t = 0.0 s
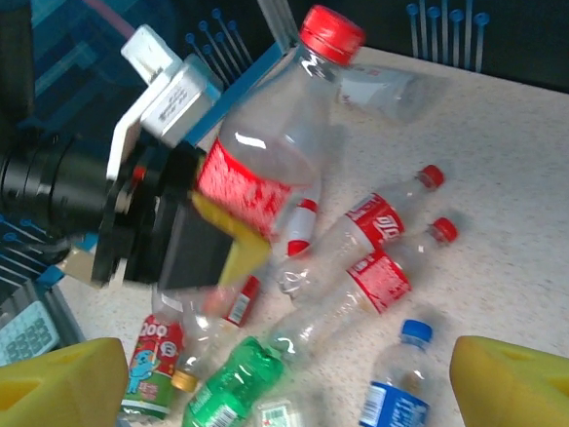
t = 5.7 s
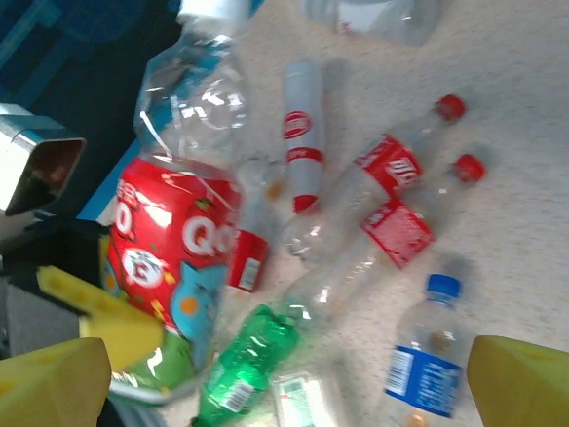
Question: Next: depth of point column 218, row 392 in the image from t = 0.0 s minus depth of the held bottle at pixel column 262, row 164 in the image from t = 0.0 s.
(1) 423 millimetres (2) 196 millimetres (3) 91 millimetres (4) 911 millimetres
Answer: 2

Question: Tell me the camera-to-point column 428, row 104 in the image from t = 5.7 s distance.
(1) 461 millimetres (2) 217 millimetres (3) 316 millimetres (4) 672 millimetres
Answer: 1

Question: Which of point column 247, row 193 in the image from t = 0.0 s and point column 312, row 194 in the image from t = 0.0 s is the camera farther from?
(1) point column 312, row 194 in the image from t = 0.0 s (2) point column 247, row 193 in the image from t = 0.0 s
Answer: 1

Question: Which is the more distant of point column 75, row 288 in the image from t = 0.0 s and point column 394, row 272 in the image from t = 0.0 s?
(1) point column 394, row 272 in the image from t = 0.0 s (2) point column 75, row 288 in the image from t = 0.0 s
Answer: 2

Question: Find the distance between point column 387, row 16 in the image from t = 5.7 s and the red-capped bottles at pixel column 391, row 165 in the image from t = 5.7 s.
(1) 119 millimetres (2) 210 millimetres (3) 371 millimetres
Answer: 2

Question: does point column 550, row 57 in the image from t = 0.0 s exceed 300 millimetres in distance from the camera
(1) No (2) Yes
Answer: 2

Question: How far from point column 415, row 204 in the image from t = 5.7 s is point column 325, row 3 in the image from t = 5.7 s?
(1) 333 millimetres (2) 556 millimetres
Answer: 1

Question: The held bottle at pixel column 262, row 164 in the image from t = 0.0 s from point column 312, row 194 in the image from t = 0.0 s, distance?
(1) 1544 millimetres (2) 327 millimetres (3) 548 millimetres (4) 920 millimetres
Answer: 2

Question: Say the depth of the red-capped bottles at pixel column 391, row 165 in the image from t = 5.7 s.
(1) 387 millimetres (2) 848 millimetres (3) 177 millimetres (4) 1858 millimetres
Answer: 1

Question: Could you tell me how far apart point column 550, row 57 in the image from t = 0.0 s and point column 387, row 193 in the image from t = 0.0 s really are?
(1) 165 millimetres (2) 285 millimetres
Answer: 2

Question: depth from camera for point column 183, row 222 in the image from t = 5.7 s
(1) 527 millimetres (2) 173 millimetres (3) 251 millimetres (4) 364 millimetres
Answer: 2

